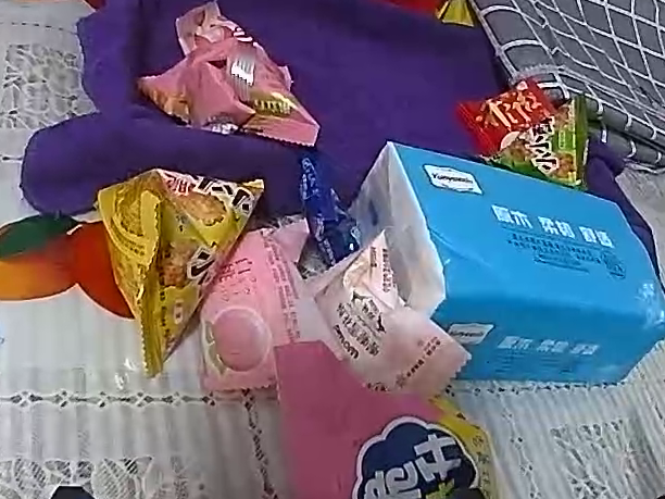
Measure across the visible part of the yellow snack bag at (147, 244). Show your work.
Real size ~ 4.7 cm
Edge pixels: (100, 217), (211, 281)
Apparent size = sqrt((211 - 100)**2 + (281 - 217)**2) = 128 px
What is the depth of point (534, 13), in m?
0.490
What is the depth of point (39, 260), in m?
0.255
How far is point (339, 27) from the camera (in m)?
0.444
